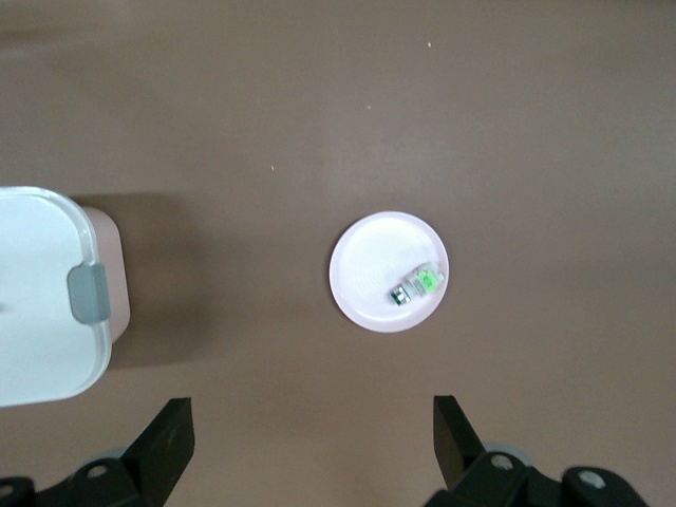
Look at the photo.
<question>Determine the physical width of the pink plate.</question>
<answer>18.6 centimeters.</answer>
<question>camera to the pink plate distance pls</question>
<answer>62.8 centimeters.</answer>
<question>what depth is the box at</question>
<answer>44.4 centimeters.</answer>
